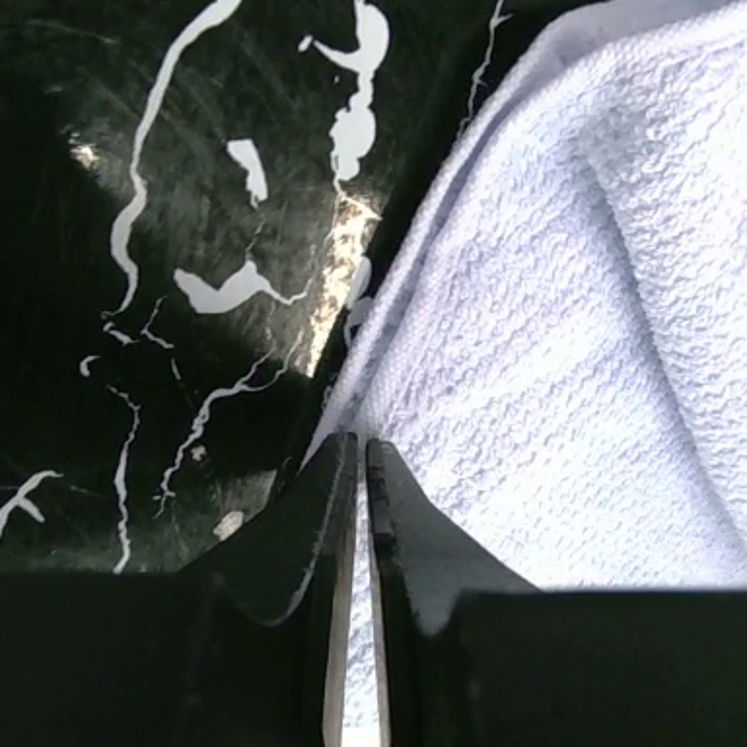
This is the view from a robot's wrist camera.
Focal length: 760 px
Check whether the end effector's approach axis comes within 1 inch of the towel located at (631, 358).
no
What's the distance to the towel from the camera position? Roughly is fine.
approx. 7 inches
